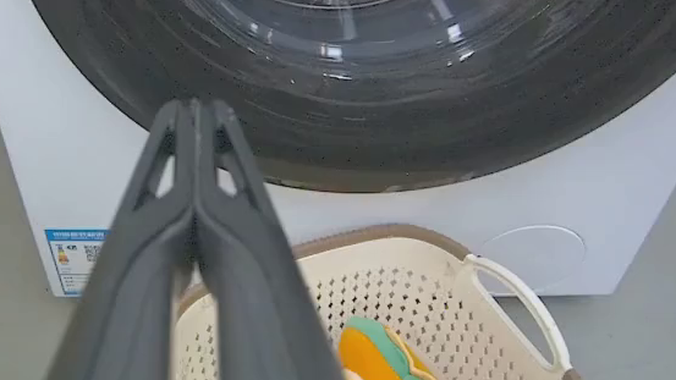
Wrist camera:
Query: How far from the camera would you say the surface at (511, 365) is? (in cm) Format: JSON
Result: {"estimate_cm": 56.7}
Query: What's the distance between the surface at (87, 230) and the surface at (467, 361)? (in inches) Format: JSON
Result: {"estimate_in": 14.9}
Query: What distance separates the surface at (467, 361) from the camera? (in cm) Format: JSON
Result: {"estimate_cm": 61.5}
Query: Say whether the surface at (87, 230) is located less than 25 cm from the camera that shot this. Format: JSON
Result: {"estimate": false}
